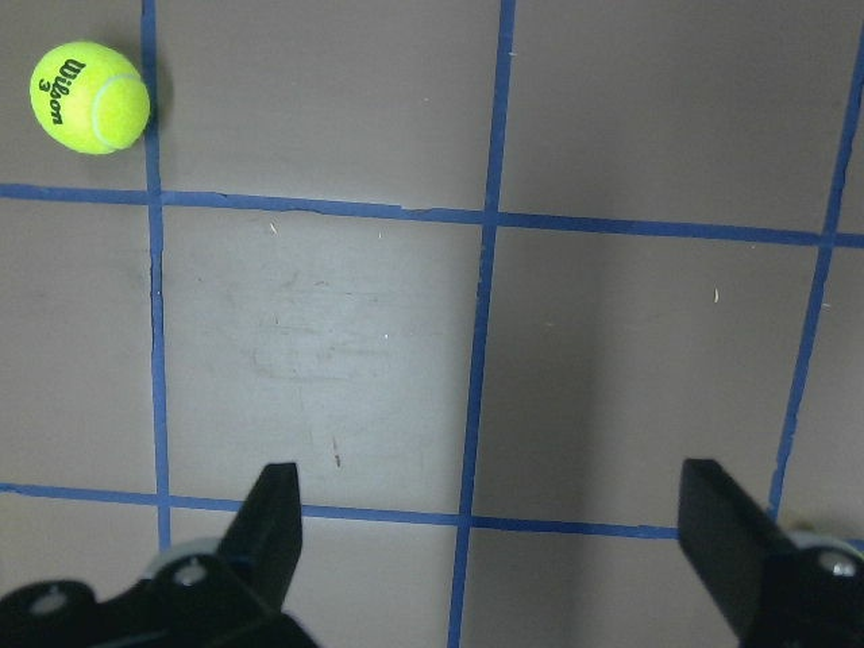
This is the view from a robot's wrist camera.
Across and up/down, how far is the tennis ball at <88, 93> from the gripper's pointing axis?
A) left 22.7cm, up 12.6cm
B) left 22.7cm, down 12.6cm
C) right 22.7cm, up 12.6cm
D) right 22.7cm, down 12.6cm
A

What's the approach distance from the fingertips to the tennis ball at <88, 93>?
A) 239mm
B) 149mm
A

